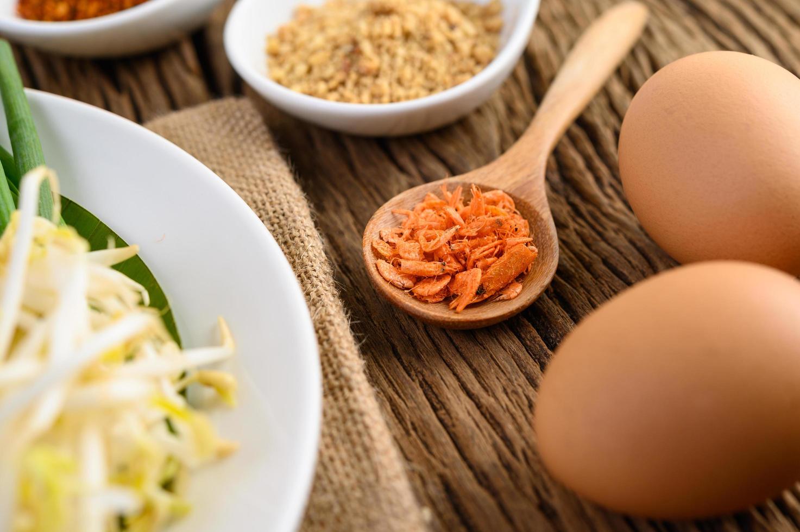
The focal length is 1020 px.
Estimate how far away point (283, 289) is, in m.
0.204
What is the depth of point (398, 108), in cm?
26.1
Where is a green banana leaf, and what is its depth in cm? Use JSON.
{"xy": [126, 266], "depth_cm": 22.4}
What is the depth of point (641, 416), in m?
0.183
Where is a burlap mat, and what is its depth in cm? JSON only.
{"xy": [348, 396], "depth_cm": 21.2}
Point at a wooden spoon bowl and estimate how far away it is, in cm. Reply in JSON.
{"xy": [478, 310], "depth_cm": 22.8}
